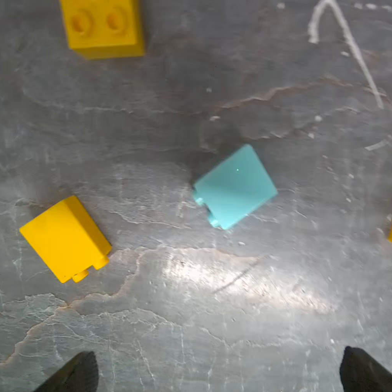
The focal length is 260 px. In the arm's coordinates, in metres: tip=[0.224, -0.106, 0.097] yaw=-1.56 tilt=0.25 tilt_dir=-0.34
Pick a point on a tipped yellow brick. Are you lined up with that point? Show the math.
Tipped yellow brick: pixel (65, 238)
Spot straight below the gripper: (209, 268)
Error right in the image ≈ -0.085 m
Error up in the image ≈ 0.027 m
Image right, in the arm's axes = (cos(yaw), sin(yaw)) = (cos(-1.56), sin(-1.56)) = (0.011, -1.000)
Image up, in the arm's axes = (-sin(yaw), cos(yaw)) = (1.000, 0.011)
Move = error right × image right + error up × image up = -0.085 × (0.011, -1.000) + 0.027 × (1.000, 0.011) = (0.026, 0.085) m
Goal = tip + move = (0.224, -0.106) + (0.026, 0.085) = (0.250, -0.021) m
Distance to move = √(0.026² + 0.085²) = 0.089 m
Lined up (within 0.02 m)? 0.089 ≥ 0.02, so no
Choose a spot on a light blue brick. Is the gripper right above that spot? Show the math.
Light blue brick: pixel (235, 186)
Spot straight below the gripper: (209, 268)
Error right in the image ≈ 0.015 m
Error up in the image ≈ 0.054 m
Image right, in the arm's axes = (cos(yaw), sin(yaw)) = (cos(-1.56), sin(-1.56)) = (0.011, -1.000)
Image up, in the arm's axes = (-sin(yaw), cos(yaw)) = (1.000, 0.011)
Move = error right × image right + error up × image up = 0.015 × (0.011, -1.000) + 0.054 × (1.000, 0.011) = (0.054, -0.014) m
Goal = tip + move = (0.224, -0.106) + (0.054, -0.014) = (0.278, -0.120) m
Distance to move = √(0.054² + (-0.014)²) = 0.056 m
Lined up (within 0.02 m)? 0.056 ≥ 0.02, so no
